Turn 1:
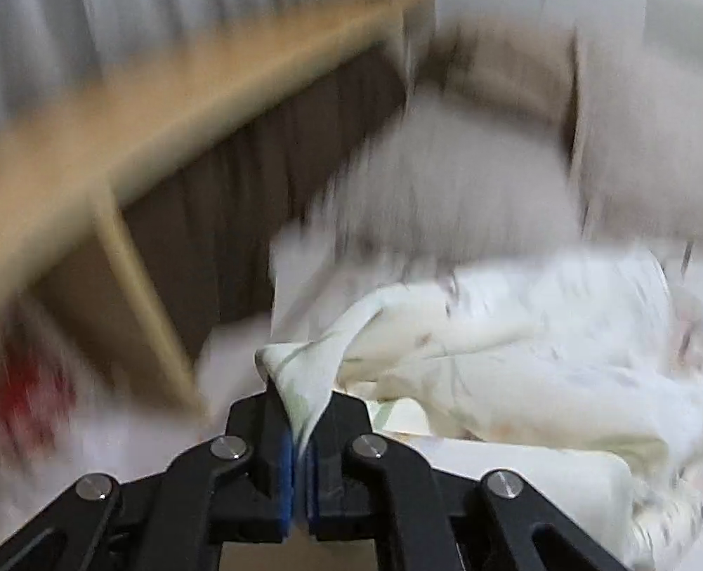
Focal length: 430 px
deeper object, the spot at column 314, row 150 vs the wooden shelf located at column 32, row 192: the spot at column 314, row 150
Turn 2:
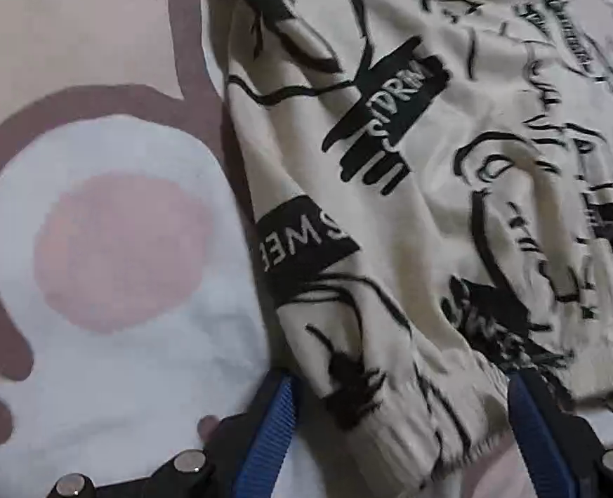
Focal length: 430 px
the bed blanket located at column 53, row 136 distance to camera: 10 centimeters
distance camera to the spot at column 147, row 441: 9 centimeters
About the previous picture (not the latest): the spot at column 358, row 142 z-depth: 66 centimeters
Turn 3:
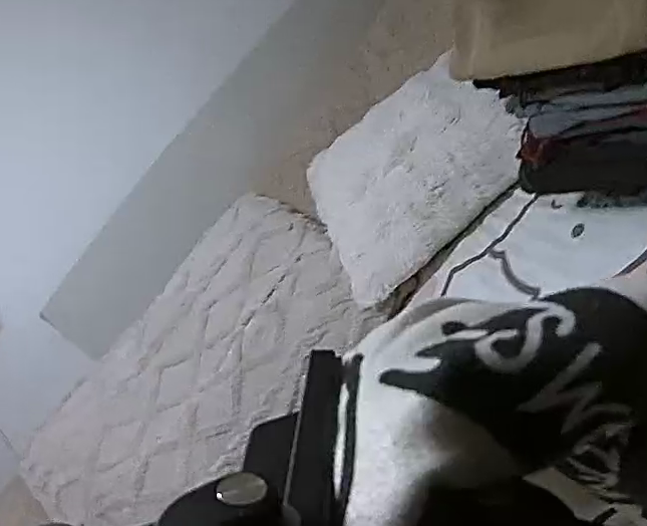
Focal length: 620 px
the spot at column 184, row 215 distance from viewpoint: 131 centimeters
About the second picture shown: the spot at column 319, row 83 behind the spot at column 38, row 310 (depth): 4 centimeters
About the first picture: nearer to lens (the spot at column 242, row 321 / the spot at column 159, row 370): the spot at column 159, row 370
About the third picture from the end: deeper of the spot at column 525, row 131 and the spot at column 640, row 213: the spot at column 525, row 131
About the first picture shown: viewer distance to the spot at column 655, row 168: 62 centimeters
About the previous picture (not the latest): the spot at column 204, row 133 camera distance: 13 centimeters
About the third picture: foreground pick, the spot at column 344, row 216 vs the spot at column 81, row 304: the spot at column 344, row 216
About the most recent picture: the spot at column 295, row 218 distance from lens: 108 centimeters
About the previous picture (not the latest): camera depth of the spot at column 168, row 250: 11 centimeters
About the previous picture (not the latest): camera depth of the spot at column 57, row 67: 11 centimeters
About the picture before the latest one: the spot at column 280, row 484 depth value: 11 centimeters
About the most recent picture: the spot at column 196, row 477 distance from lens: 89 centimeters
